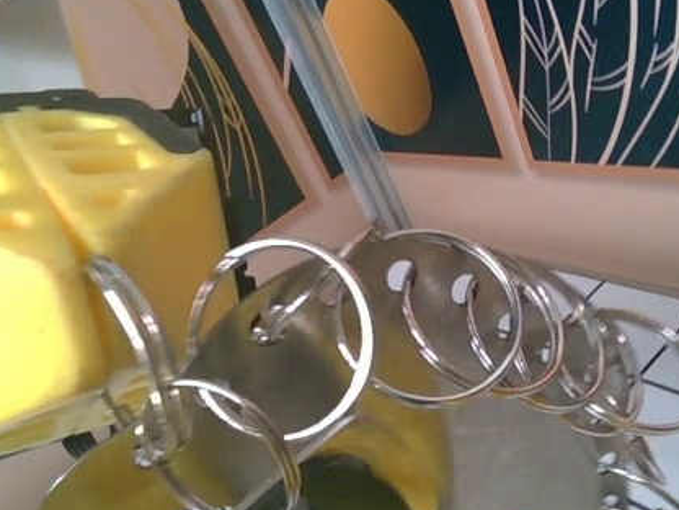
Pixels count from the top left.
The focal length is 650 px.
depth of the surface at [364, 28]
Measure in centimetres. Approximately 72.9 centimetres.
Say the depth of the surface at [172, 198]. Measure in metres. Approximately 0.085 metres.
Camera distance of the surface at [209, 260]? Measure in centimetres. Approximately 9.2 centimetres.
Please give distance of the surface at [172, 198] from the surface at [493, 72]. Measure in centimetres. Approximately 57.6 centimetres.
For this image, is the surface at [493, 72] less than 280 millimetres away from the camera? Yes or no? No.
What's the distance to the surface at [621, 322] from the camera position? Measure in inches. Approximately 21.8 inches.
